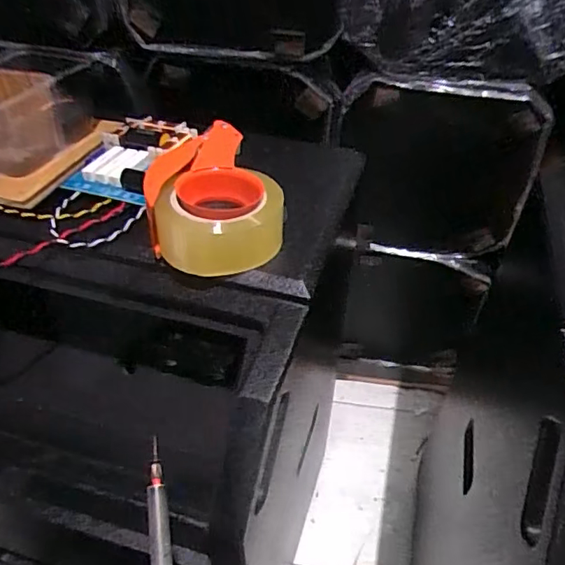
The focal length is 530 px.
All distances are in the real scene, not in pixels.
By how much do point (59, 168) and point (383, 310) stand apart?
0.819 m

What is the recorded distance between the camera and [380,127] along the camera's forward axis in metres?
0.955

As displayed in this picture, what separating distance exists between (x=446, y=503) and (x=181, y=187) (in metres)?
0.883

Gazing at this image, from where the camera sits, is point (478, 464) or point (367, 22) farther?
point (478, 464)

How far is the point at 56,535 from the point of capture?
52.8cm

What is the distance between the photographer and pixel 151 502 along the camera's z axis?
285 mm

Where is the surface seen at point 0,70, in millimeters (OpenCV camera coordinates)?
(-295, -220, 572)

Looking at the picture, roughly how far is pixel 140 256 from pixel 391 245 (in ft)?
2.262

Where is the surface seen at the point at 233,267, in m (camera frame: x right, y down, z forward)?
(-0.047, -0.014, 0.513)

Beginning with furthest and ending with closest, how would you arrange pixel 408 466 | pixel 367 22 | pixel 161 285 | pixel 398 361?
pixel 398 361 → pixel 408 466 → pixel 367 22 → pixel 161 285

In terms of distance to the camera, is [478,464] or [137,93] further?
[478,464]

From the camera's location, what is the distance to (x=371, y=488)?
1083 mm

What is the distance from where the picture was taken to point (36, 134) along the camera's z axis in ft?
2.006

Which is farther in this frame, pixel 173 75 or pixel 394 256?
pixel 394 256

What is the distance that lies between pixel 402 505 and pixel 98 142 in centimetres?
91.3

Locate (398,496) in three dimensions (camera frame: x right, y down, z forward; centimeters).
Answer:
(25.2, 46.2, 110.3)

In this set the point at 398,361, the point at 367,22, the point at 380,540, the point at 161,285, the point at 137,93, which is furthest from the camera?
the point at 398,361

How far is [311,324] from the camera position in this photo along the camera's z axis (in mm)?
1262

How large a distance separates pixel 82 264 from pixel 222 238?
152 millimetres

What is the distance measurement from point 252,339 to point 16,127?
355 mm

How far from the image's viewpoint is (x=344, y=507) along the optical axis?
1052mm

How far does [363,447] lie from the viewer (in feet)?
3.838

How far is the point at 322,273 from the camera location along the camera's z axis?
117.6cm
